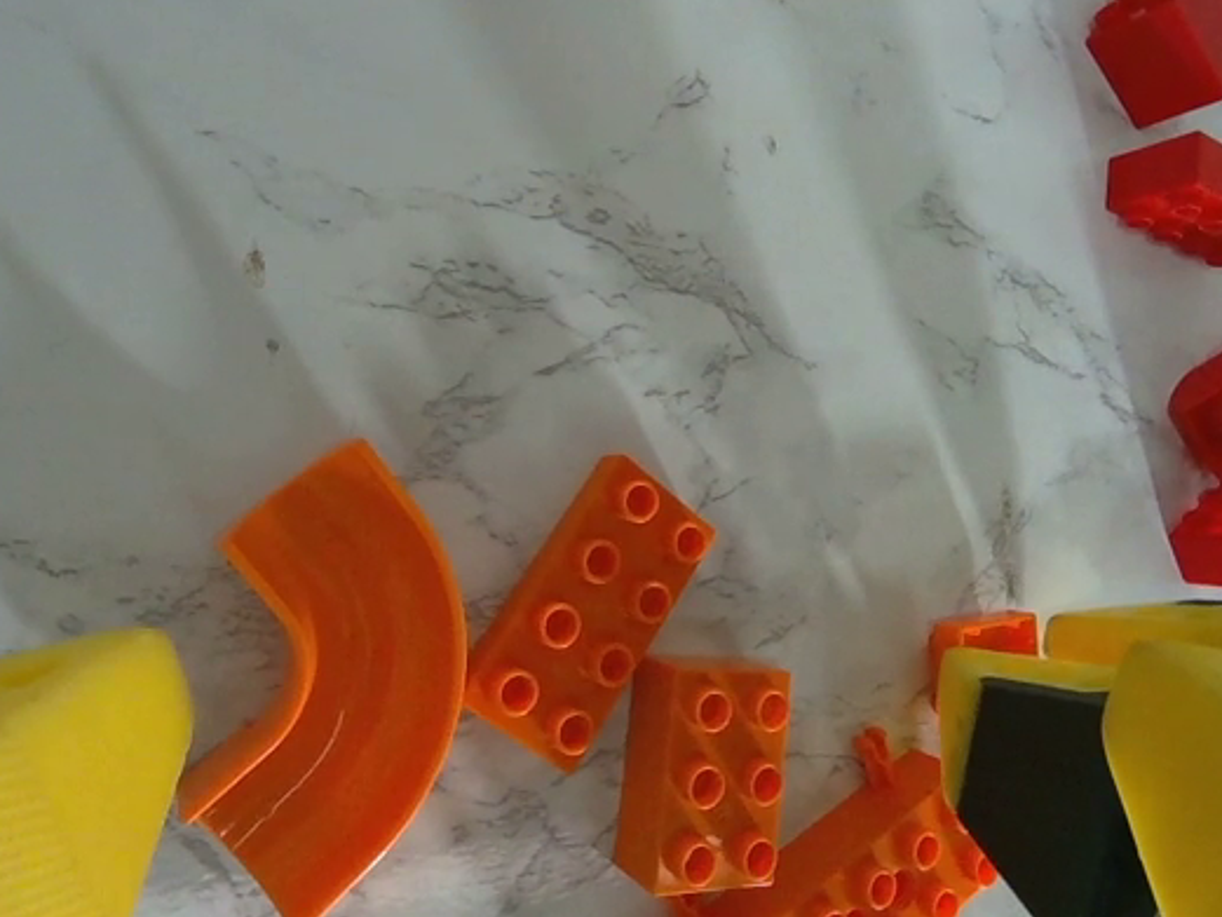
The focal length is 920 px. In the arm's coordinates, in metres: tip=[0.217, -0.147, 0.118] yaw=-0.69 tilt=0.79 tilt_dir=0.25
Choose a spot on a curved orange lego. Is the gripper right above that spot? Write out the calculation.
Curved orange lego: at (308, 793)
Spot straight below the gripper: (403, 590)
Offset right in the picture ≈ -0.015 m
Offset up in the picture ≈ -0.037 m
Picture right, in the arm's axes = (cos(yaw), sin(yaw)) = (cos(-0.69), sin(-0.69)) = (0.771, -0.637)
Picture up, in the arm's axes = (-sin(yaw), cos(yaw)) = (0.637, 0.771)
Move = offset right * picture right + offset up * picture up = -0.015 * (0.771, -0.637) + (-0.037) * (0.637, 0.771) = (-0.035, -0.019) m
Goal = tip + move = (0.217, -0.147) + (-0.035, -0.019) = (0.182, -0.166) m
Distance to move = sqrt((-0.035)^2 + (-0.019)^2) = 0.040 m
Lined up (within 0.02 m)? 0.040 >= 0.02, so no
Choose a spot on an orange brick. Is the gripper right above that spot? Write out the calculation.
Orange brick: at (554, 660)
Spot straight below the gripper: (403, 590)
Offset right in the picture ≈ 0.035 m
Offset up in the picture ≈ -0.017 m
Picture right, in the arm's axes = (cos(yaw), sin(yaw)) = (cos(-0.69), sin(-0.69)) = (0.771, -0.637)
Picture up, in the arm's axes = (-sin(yaw), cos(yaw)) = (0.637, 0.771)
Move = offset right * picture right + offset up * picture up = 0.035 * (0.771, -0.637) + (-0.017) * (0.637, 0.771) = (0.016, -0.035) m
Goal = tip + move = (0.217, -0.147) + (0.016, -0.035) = (0.233, -0.182) m
Distance to move = sqrt(0.016^2 + (-0.035)^2) = 0.038 m
Lined up (within 0.02 m)? 0.038 >= 0.02, so no
